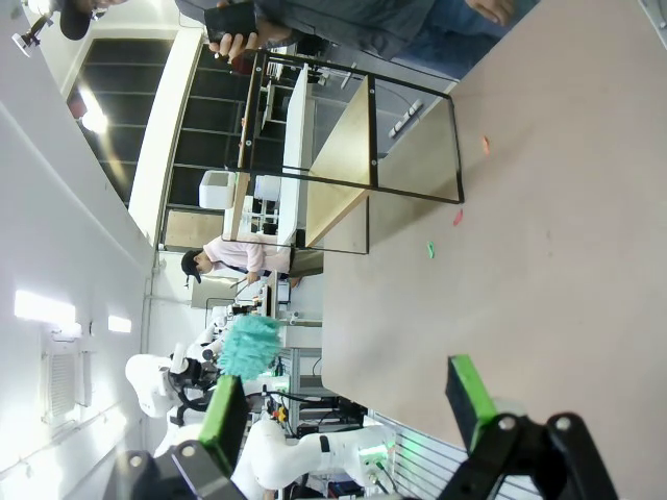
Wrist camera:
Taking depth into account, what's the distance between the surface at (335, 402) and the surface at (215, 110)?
5.37 metres.
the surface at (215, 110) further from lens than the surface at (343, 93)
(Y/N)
Y.
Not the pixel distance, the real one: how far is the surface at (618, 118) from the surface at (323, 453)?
1.03 metres.
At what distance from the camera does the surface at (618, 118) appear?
0.29 metres.
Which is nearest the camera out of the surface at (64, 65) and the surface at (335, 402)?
The surface at (335, 402).
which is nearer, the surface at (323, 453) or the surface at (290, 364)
The surface at (323, 453).
